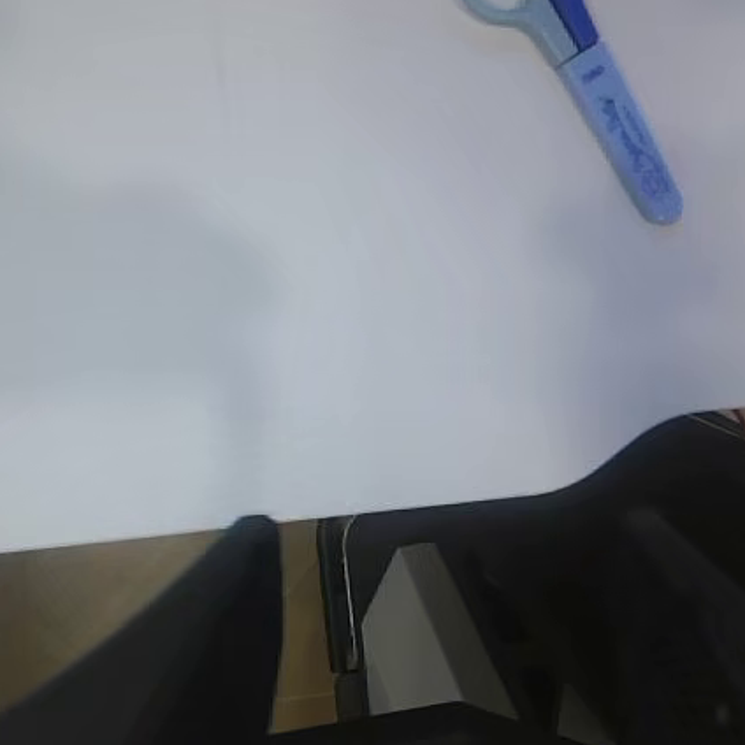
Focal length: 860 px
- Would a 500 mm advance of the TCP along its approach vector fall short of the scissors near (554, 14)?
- No
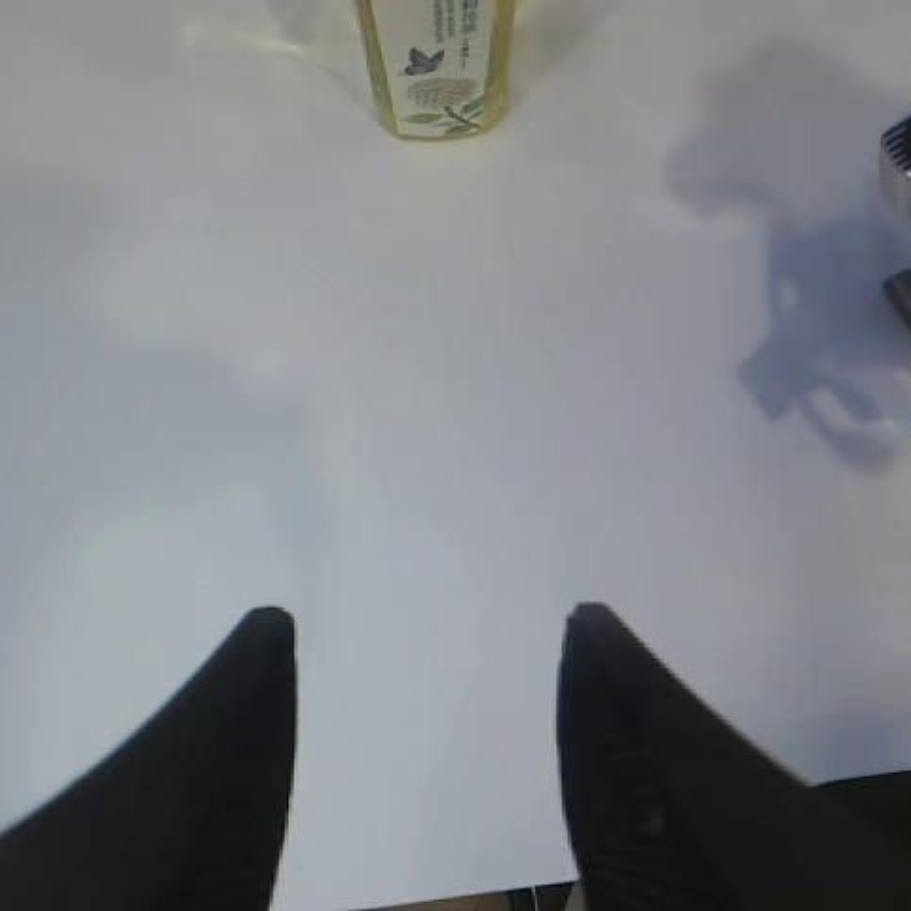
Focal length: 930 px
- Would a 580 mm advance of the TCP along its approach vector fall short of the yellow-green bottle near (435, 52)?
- No
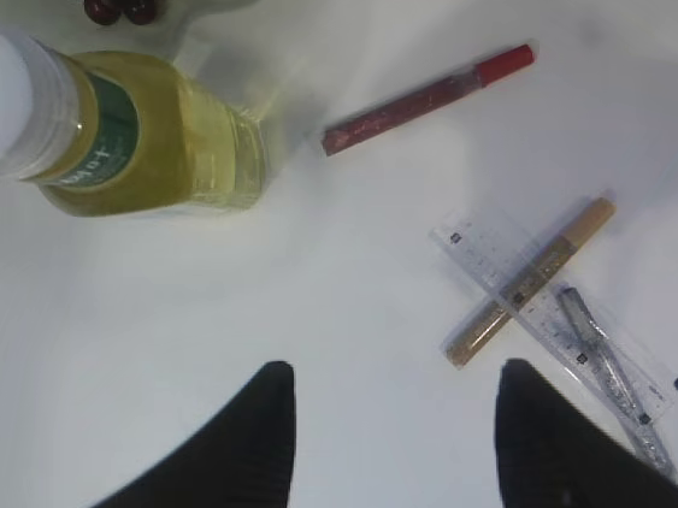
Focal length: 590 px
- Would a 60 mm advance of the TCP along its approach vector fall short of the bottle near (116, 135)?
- Yes
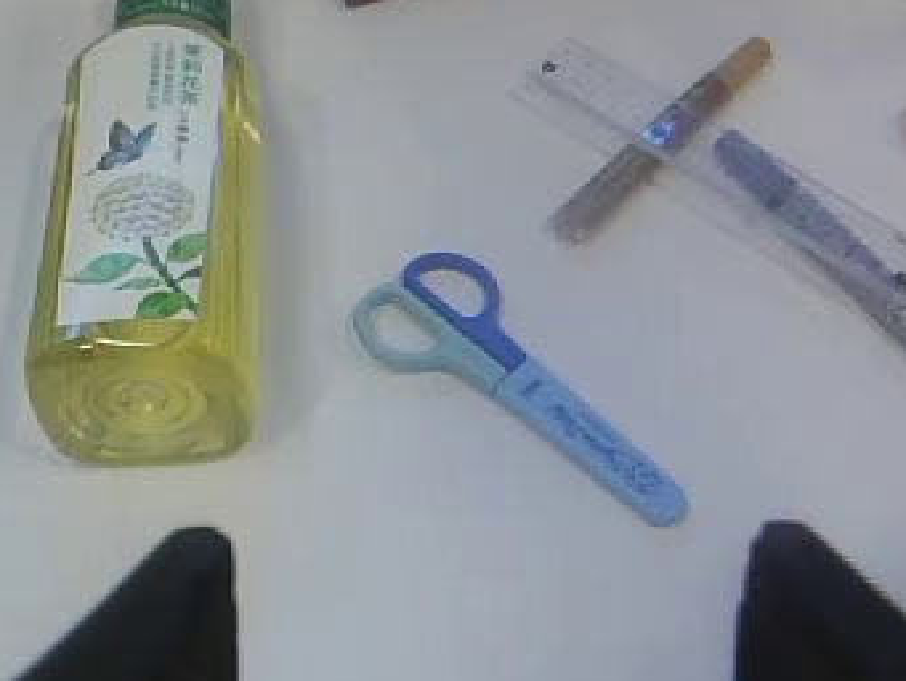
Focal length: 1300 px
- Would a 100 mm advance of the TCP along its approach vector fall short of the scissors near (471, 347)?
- Yes
